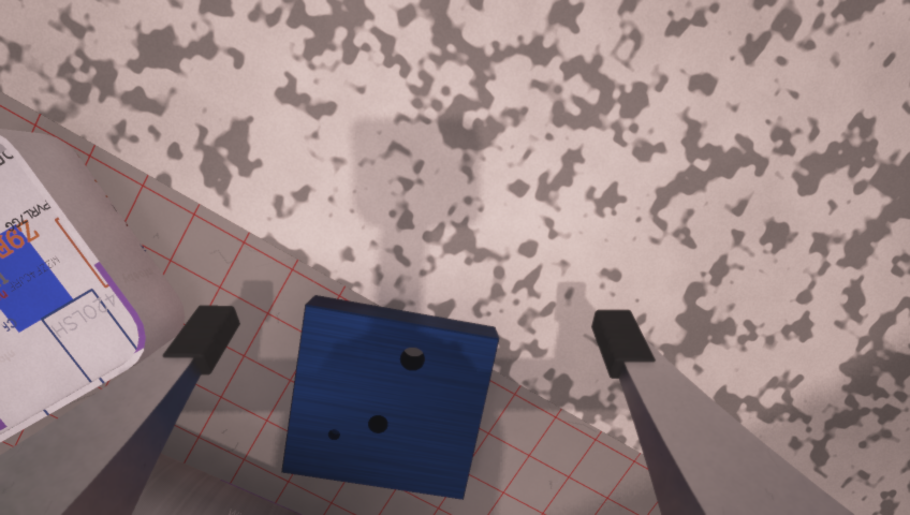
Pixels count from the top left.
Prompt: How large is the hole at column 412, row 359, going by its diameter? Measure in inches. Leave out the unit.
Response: 0.3

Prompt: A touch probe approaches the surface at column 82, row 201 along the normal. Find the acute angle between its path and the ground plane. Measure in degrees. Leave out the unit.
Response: 0

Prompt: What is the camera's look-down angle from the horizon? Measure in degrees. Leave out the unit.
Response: 80

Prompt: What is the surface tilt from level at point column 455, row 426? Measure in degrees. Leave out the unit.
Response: 0

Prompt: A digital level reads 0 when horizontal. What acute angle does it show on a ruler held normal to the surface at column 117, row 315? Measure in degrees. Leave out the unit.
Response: 90

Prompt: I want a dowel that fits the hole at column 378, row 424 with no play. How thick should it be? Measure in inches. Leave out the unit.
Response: 0.3

